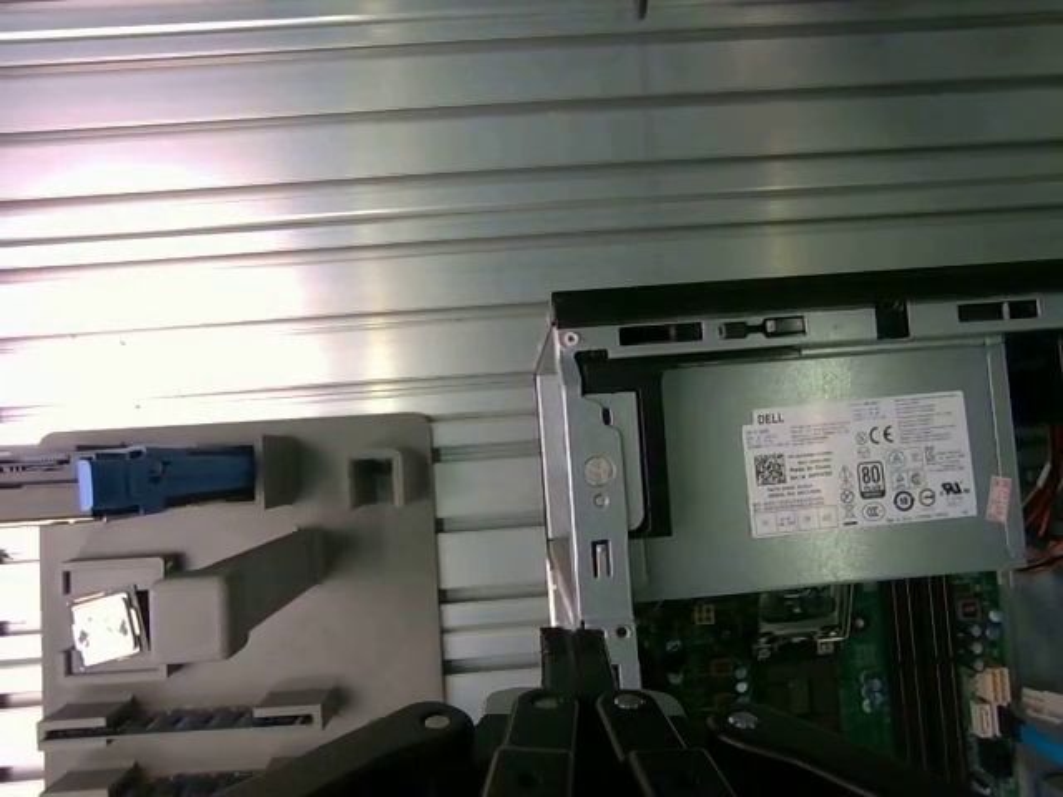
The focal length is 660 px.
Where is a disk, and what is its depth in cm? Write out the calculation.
Location: (165, 479)
Edge pixels: (164, 448), (169, 509)
Apparent span = √((169 − 164)² + (509 − 448)²) = 61 px
Real span ≈ 2.4 cm
Depth = focal length × real span ÷ apparent span = 660 × 2.4 ÷ 61 = 26.0 cm
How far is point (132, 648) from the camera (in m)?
0.345
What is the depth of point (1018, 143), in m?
0.391
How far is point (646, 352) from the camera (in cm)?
20.9
